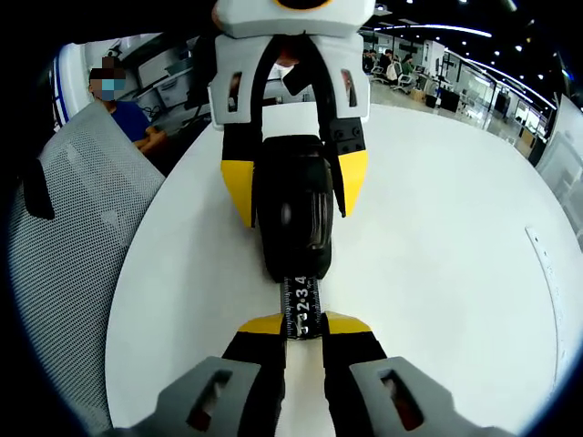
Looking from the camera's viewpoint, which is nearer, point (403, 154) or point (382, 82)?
point (403, 154)

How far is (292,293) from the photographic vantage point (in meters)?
0.12

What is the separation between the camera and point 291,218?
0.10m

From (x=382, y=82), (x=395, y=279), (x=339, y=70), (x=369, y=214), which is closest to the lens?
(x=339, y=70)

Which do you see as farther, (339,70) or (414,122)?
(414,122)

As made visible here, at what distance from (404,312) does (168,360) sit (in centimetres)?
19.0

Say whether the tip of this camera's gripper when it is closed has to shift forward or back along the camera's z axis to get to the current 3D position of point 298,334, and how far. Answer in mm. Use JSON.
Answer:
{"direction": "back", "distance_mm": 22}

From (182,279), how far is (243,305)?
66mm

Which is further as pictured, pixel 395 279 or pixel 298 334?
pixel 395 279

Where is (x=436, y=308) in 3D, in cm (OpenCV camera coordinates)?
(11.2, 6.8, 11.5)

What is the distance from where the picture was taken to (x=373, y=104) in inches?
16.70

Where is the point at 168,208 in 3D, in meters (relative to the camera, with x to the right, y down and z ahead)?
(-0.167, -0.020, 0.207)

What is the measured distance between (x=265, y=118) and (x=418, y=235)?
1.185ft

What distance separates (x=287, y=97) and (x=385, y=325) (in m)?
1.00

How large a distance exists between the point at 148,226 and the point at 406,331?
0.29 m

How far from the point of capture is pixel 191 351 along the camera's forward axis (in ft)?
0.35

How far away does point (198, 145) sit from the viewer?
1.040 feet

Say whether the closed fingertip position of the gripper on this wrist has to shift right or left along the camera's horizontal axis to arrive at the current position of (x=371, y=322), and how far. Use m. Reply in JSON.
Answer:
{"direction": "right", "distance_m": 0.048}

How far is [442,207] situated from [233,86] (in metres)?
0.24

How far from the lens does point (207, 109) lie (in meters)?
0.83

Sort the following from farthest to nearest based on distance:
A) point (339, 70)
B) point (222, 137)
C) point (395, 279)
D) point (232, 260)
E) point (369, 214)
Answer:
point (222, 137) → point (369, 214) → point (232, 260) → point (395, 279) → point (339, 70)

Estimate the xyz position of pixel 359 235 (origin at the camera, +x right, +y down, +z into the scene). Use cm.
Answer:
(5.4, 1.0, 16.6)

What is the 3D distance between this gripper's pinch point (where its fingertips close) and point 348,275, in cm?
4.5

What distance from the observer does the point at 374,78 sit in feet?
11.94

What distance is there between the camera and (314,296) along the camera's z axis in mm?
117

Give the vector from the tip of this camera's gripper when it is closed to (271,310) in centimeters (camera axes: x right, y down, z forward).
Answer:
(-2.4, 0.1, 0.4)

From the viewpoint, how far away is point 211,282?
14.4 cm
